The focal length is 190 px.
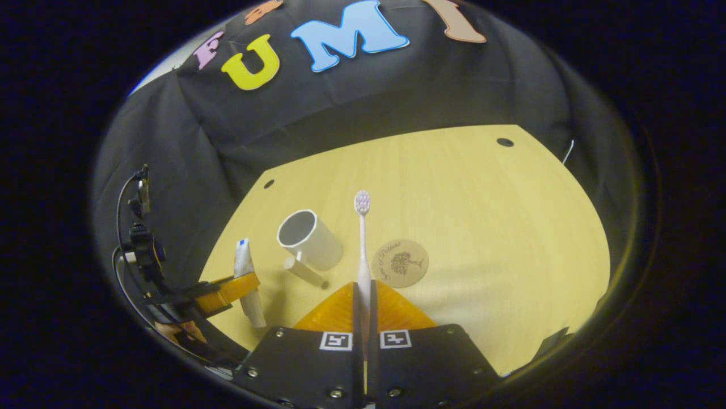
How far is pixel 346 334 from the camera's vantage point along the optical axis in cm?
6.6

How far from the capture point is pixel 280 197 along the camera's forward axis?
50.1cm

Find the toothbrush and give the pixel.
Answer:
(362, 244)

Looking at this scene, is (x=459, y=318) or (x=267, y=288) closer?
(x=459, y=318)

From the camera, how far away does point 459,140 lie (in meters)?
0.433

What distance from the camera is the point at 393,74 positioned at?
41.4 centimetres

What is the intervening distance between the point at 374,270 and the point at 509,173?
349 millimetres

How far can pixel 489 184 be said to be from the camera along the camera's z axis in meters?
0.288

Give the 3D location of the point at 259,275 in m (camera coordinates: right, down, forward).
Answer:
(-0.215, 0.153, 0.310)

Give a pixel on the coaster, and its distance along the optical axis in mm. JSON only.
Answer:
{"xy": [400, 263], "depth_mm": 242}

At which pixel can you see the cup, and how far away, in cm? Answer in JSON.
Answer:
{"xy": [309, 240], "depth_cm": 22.0}

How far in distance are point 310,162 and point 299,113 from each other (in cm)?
25.1

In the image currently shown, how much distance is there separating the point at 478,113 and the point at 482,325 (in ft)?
2.092

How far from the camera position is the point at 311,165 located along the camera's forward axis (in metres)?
0.596

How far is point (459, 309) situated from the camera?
6.74 inches

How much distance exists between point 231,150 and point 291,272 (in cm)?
100.8

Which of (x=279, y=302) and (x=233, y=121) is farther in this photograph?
(x=233, y=121)

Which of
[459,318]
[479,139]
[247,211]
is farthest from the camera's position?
[247,211]

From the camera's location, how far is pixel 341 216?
0.354m

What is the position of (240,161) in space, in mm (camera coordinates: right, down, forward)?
(-707, -316, 844)
